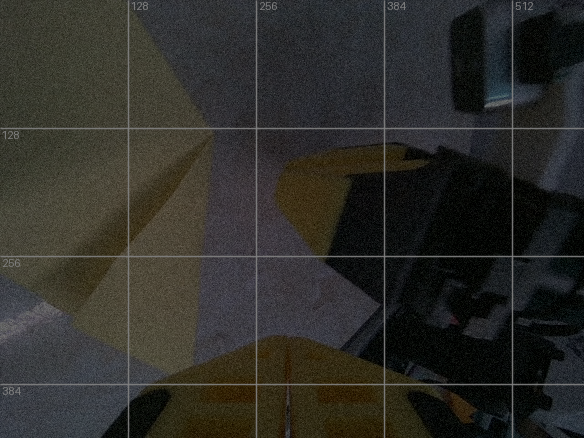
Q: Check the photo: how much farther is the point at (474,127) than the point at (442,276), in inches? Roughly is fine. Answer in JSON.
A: {"value_in": 16}
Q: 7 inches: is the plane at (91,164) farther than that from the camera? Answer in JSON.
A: {"value": false}
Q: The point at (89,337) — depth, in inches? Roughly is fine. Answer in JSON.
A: {"value_in": 6}
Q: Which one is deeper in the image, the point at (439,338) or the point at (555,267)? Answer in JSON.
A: {"value": "point at (439,338)"}
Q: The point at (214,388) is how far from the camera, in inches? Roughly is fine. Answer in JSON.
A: {"value_in": 3}
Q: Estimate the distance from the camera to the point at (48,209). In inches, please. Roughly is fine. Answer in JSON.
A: {"value_in": 5}
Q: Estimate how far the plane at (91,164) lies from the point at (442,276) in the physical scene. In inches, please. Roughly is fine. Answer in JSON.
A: {"value_in": 6}
